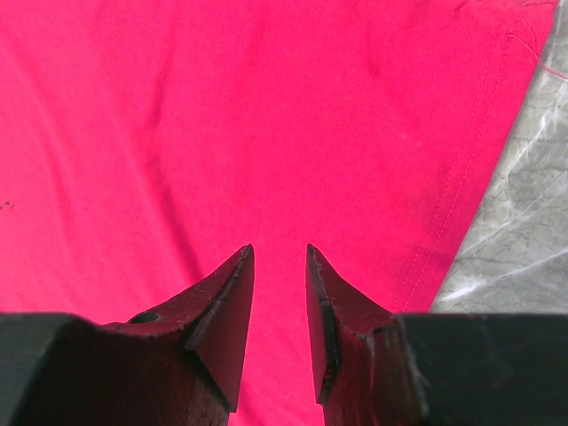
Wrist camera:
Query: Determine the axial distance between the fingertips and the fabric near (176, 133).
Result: 118 mm
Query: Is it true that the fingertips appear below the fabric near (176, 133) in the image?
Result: Yes
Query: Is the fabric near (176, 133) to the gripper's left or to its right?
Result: Left
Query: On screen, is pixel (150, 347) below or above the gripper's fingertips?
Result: Below
